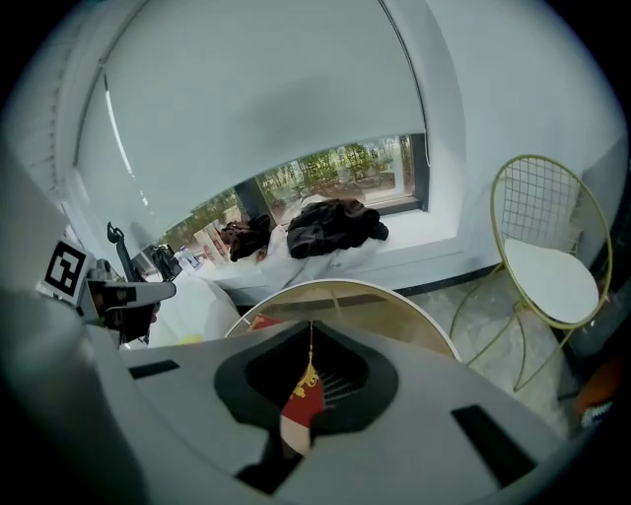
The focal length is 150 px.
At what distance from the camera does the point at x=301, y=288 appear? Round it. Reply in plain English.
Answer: About 0.47 m from the camera.
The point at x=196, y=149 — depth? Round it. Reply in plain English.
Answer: 0.53 m or so.
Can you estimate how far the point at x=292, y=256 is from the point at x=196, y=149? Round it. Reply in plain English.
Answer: I'd say 0.72 m.
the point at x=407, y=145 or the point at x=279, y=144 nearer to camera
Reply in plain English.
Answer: The point at x=279, y=144 sits closer.
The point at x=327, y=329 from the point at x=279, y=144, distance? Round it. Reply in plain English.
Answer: About 0.67 m, straight-line.
